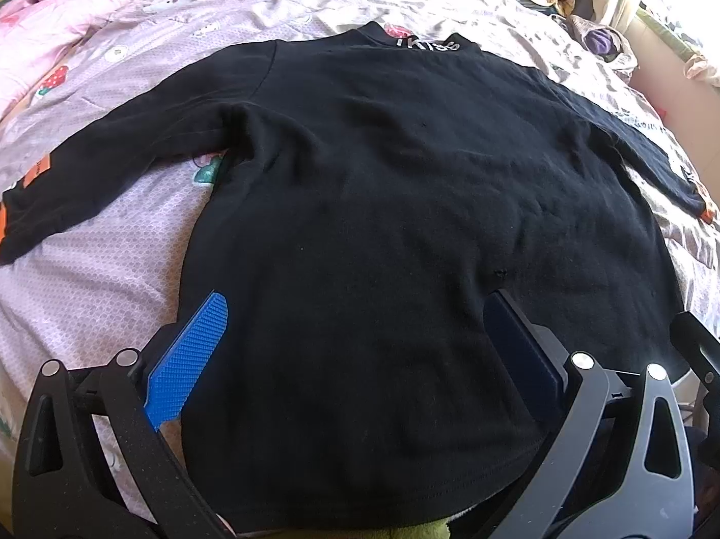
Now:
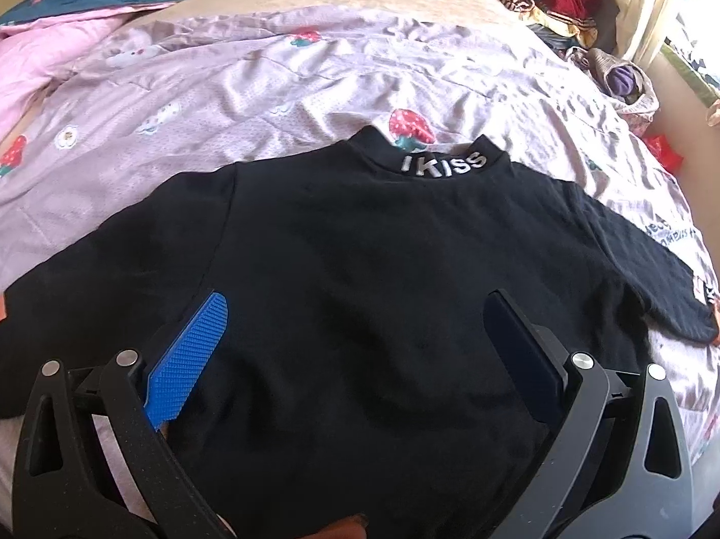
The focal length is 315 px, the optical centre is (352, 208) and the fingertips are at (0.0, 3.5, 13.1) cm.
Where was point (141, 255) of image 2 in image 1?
[201, 88]
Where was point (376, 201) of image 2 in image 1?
[379, 57]
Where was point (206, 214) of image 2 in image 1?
[254, 64]
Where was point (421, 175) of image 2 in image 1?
[411, 47]
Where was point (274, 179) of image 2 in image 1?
[304, 48]
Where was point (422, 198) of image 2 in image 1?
[413, 58]
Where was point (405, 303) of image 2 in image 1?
[407, 106]
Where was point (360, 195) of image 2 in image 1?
[367, 54]
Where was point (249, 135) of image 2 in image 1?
[279, 35]
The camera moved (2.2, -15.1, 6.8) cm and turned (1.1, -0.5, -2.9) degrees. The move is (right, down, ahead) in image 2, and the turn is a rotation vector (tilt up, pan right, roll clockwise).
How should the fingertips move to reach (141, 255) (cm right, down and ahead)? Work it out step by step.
Same point in image 1: (201, 88)
Lens distortion: too large to triangulate
Depth by eye: about 19.3 cm
Right of the camera: about -15.6 cm
Down from the camera: about 3.5 cm
Offset = (right, down, depth) - fingertips = (-15.6, 3.5, 19.3) - (0.0, 3.5, 13.1) = (-15.6, 0.0, 6.2) cm
Between the fingers? no
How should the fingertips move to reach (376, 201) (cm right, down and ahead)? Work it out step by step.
Same point in image 1: (379, 57)
Lens distortion: too large to triangulate
Depth by eye: about 24.9 cm
Right of the camera = (x - centre x) * depth / focal length = (376 - 352) * 24.9 / 315 = 1.9 cm
Down from the camera = (y - centre y) * depth / focal length = (201 - 208) * 24.9 / 315 = -0.6 cm
Offset = (right, down, depth) - fingertips = (1.9, -0.6, 24.9) - (0.0, 3.5, 13.1) = (1.9, -4.1, 11.8) cm
Between the fingers? no
